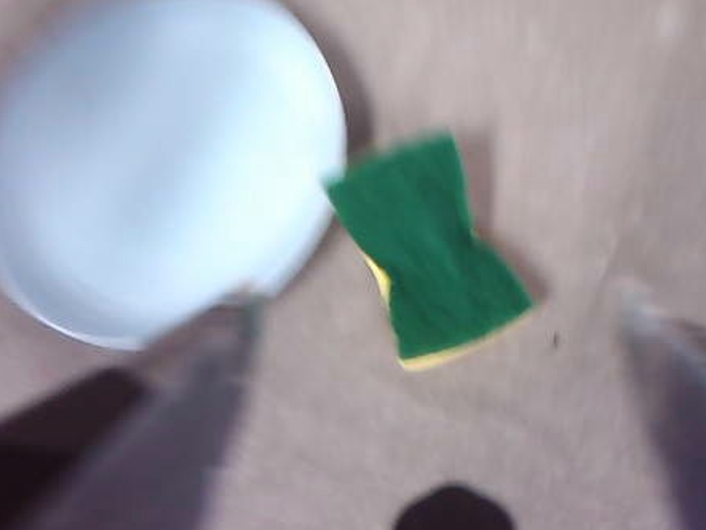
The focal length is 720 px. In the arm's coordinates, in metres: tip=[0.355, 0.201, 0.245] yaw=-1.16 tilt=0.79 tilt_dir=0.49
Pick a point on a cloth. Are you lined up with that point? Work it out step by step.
Cloth: at (432, 248)
Going straight down, the gripper lands at: (475, 410)
Gap right in the picture ≈ -0.018 m
Gap up in the picture ≈ 0.066 m
Picture right, in the arm's axes = (cos(yaw), sin(yaw)) = (cos(-1.16), sin(-1.16)) = (0.399, -0.917)
Picture up, in the arm's axes = (-sin(yaw), cos(yaw)) = (0.917, 0.399)
Move = gap right * picture right + gap up * picture up = -0.018 * (0.399, -0.917) + 0.066 * (0.917, 0.399) = (0.053, 0.043) m
New position = tip + move = (0.355, 0.201) + (0.053, 0.043) = (0.408, 0.244) m
Distance to move = sqrt(0.053^2 + 0.043^2) = 0.068 m
Lined up (within 0.02 m)? 0.068 >= 0.02, so no
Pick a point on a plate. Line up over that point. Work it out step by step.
Plate: at (154, 155)
Going straight down, the gripper lands at: (475, 410)
Gap right in the picture ≈ -0.175 m
Gap up in the picture ≈ 0.131 m
Picture right, in the arm's axes = (cos(yaw), sin(yaw)) = (cos(-1.16), sin(-1.16)) = (0.399, -0.917)
Picture up, in the arm's axes = (-sin(yaw), cos(yaw)) = (0.917, 0.399)
Move = gap right * picture right + gap up * picture up = -0.175 * (0.399, -0.917) + 0.131 * (0.917, 0.399) = (0.050, 0.213) m
New position = tip + move = (0.355, 0.201) + (0.050, 0.213) = (0.405, 0.414) m
Distance to move = sqrt(0.050^2 + 0.213^2) = 0.219 m
Lined up before the move (within 0.02 m)? 0.219 >= 0.02, so no
